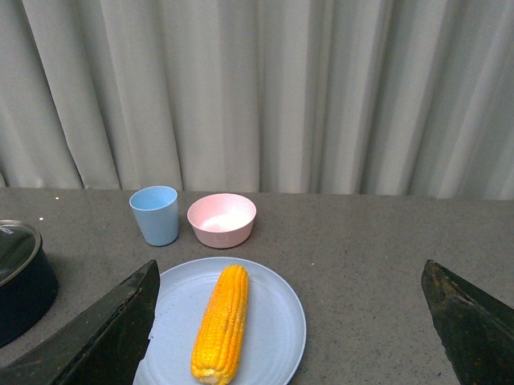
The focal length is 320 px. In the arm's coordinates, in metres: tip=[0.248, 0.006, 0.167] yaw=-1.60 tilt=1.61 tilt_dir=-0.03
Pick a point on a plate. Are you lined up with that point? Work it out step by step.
Plate: pixel (275, 333)
Spot straight below the gripper: below the picture
Error right in the picture ≈ 0.005 m
Error up in the picture ≈ 0.189 m
Picture right, in the arm's axes = (cos(yaw), sin(yaw)) = (cos(-1.60), sin(-1.60)) = (-0.029, -1.000)
Picture up, in the arm's axes = (-sin(yaw), cos(yaw)) = (1.000, -0.029)
Move = error right · picture right + error up · picture up = 0.005 · (-0.029, -1.000) + 0.189 · (1.000, -0.029) = (0.189, -0.010) m
New position = tip + move = (0.248, 0.006) + (0.189, -0.010) = (0.437, -0.004) m
Distance to move = √(0.189² + (-0.010)²) = 0.189 m
Lined up (within 0.02 m)? 0.189 ≥ 0.02, so no
